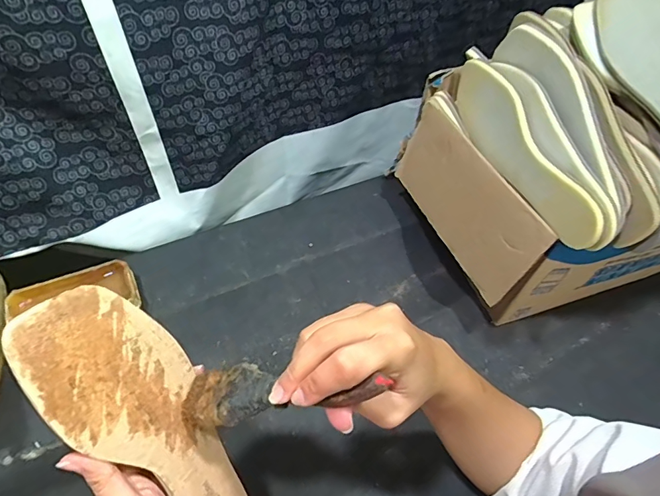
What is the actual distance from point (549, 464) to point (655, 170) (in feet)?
0.92

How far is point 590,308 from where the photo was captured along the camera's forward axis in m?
0.57

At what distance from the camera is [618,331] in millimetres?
559

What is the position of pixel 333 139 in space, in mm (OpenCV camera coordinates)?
(7, -206, 837)

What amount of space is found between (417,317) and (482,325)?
80 millimetres

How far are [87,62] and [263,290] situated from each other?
332 mm

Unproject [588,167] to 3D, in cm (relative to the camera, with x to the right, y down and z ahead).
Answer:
(23.0, -7.2, 39.3)

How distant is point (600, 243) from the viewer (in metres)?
0.38

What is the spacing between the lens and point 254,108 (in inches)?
26.87

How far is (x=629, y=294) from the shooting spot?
0.59m

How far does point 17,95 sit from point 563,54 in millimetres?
590

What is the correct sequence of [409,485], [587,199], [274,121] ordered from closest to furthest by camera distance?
[587,199] → [409,485] → [274,121]

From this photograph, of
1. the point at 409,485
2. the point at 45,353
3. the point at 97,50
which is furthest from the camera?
the point at 97,50

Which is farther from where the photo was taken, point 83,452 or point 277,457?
point 277,457

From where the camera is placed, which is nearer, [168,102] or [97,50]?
[97,50]

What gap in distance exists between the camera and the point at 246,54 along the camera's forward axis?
600mm

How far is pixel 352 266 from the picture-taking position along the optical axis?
1.977 feet

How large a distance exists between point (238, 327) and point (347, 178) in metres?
0.51

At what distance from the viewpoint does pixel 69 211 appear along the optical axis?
596mm

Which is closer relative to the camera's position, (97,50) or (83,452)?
(83,452)

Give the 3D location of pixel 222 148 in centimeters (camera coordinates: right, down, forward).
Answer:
(-16.2, -15.1, 66.7)

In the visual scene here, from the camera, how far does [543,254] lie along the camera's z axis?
43.4 centimetres

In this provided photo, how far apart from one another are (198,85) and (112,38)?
4.62 inches
